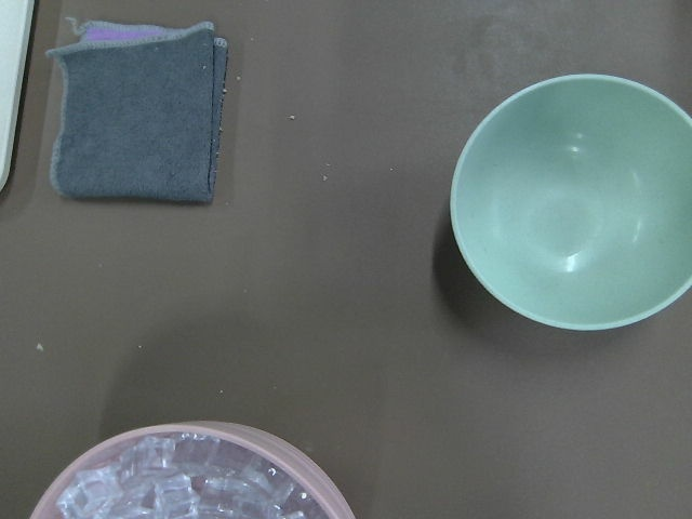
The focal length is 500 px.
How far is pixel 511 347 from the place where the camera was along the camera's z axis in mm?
320

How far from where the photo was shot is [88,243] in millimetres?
377

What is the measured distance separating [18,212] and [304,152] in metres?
0.23

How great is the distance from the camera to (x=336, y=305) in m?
0.34

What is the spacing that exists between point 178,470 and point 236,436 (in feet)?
0.23

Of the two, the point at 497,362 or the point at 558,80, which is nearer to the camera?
the point at 558,80

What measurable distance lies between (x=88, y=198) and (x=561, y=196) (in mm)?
338

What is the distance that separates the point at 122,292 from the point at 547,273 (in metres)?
0.30

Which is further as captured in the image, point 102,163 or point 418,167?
point 102,163

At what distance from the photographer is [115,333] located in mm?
369

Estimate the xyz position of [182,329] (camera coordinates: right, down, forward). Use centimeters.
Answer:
(-11.9, 5.1, 36.0)

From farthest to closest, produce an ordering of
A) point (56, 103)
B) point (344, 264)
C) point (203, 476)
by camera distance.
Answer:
1. point (56, 103)
2. point (344, 264)
3. point (203, 476)

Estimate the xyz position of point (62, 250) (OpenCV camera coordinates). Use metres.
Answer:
(-0.217, -0.006, 0.381)

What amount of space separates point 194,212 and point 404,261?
6.17 inches

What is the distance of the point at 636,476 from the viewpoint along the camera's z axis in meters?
0.30

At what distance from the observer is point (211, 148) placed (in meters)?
0.36

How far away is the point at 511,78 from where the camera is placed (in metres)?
0.33

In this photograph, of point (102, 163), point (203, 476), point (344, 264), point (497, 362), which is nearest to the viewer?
point (203, 476)

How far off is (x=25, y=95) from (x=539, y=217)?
1.304ft

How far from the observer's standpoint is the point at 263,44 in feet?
1.18

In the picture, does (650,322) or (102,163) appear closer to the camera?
(650,322)

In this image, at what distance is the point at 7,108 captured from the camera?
0.39 metres

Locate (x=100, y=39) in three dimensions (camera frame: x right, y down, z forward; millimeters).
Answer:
(-185, -164, 373)
